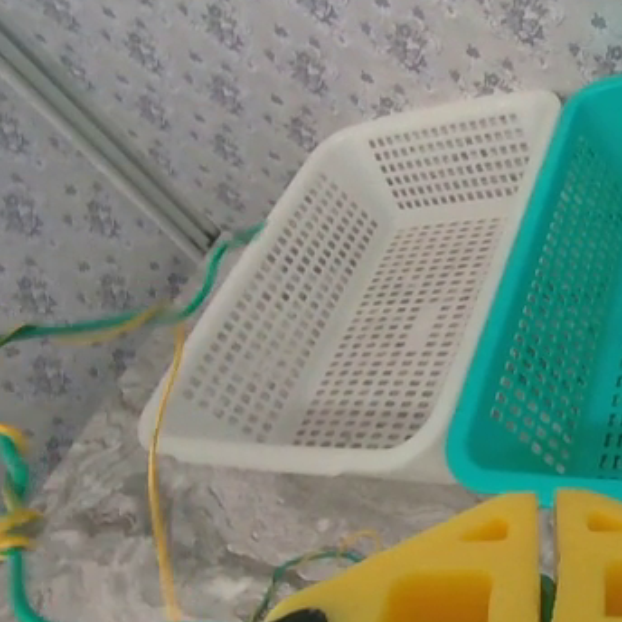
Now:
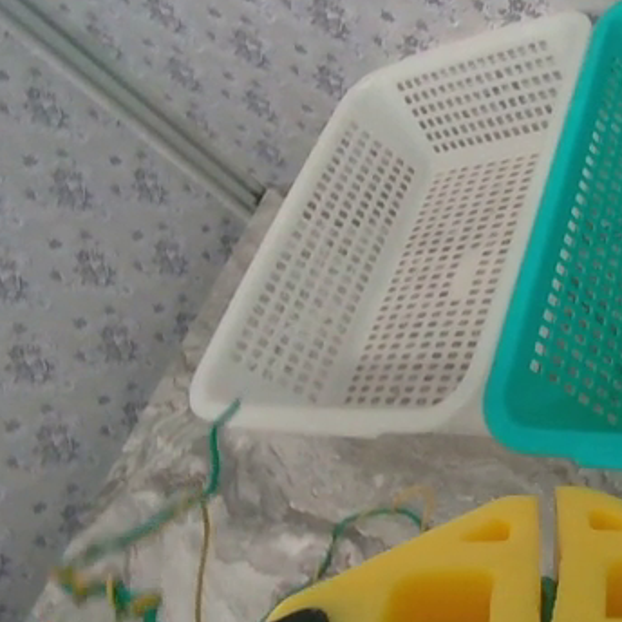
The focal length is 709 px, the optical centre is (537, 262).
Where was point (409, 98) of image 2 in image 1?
[379, 155]
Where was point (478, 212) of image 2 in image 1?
[438, 268]
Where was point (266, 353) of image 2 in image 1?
[218, 390]
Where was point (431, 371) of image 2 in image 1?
[383, 418]
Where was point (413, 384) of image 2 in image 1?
[364, 430]
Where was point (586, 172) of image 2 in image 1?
[550, 238]
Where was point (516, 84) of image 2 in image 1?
[484, 151]
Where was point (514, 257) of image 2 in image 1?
[480, 311]
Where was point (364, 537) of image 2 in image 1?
[304, 582]
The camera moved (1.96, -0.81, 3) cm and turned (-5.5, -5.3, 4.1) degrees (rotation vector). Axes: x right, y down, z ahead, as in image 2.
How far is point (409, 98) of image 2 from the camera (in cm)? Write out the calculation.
Same point in image 1: (379, 155)
Lens distortion: small
Without the rotation = (379, 155) rotated by (5.5, 5.3, -4.1) degrees = (435, 96)
Disparity in x = 435 - 409 = 26 px
Pixels from centre = 435 - 537 = -102 px
Depth = (focal length * move right - pixels from centre * move ahead) / disparity = (709 * 1.96 - (-102) * 3) / 26 = (1389.64 - (-306)) / 26 = 1695.64 / 26 = 65.2 cm
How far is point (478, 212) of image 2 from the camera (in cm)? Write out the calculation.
Same point in image 1: (438, 268)
Lens distortion: small
Without the rotation = (438, 268) rotated by (5.5, 5.3, -4.1) degrees = (502, 205)
Disparity in x = 502 - 478 = 24 px
Pixels from centre = 502 - 537 = -35 px
Depth = (focal length * move right - pixels from centre * move ahead) / disparity = (709 * 1.96 - (-35) * 3) / 24 = (1389.64 - (-105)) / 24 = 1494.64 / 24 = 62.3 cm
